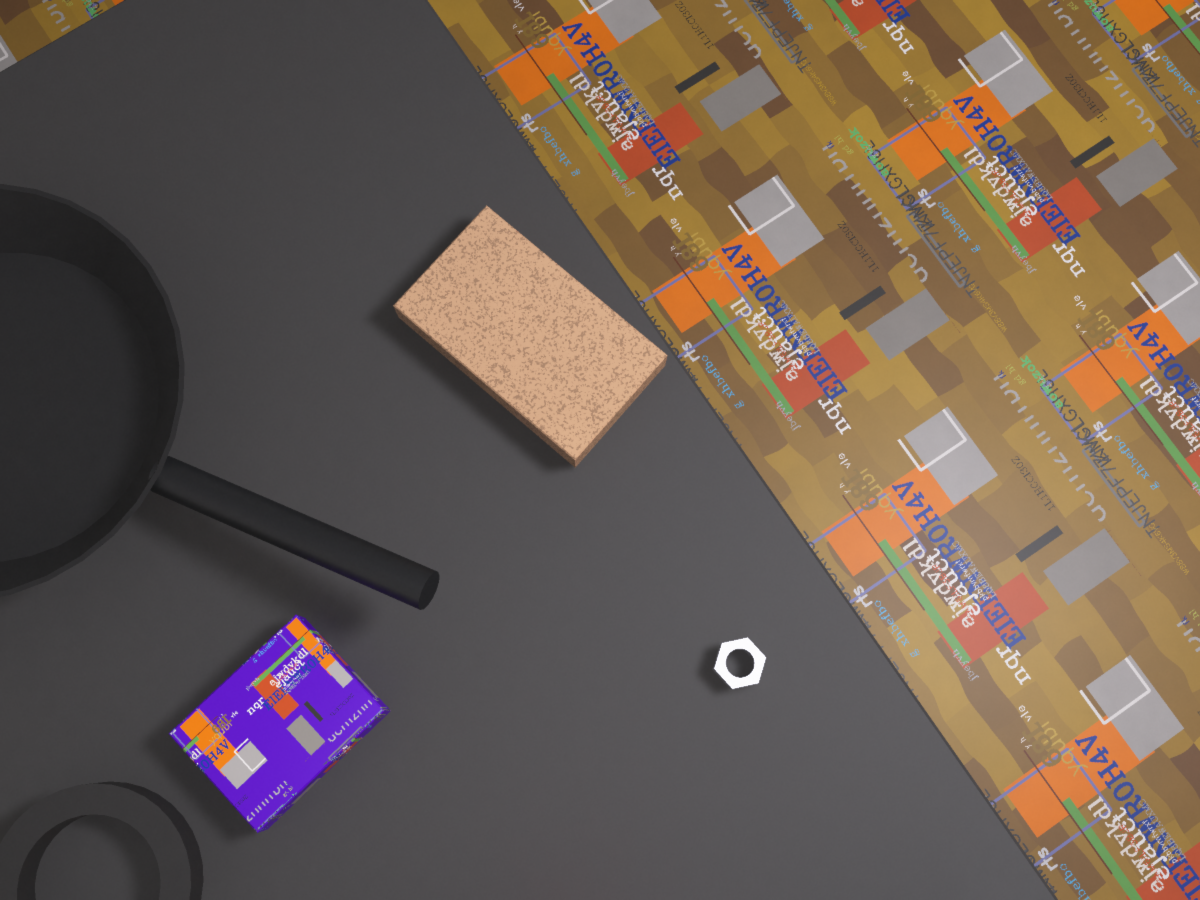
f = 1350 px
### How far from the nut at (753, 655) is the spot at pixel (13, 824) in metres? Answer in JSON.
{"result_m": 0.411}

### How far from the box at (279, 723) is the spot at pixel (1002, 513) in metres? Answer in JSON.
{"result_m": 0.916}

### How far from the spot at pixel (23, 252) is the spot at pixel (49, 471) in metres? Answer in JSON.
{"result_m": 0.136}

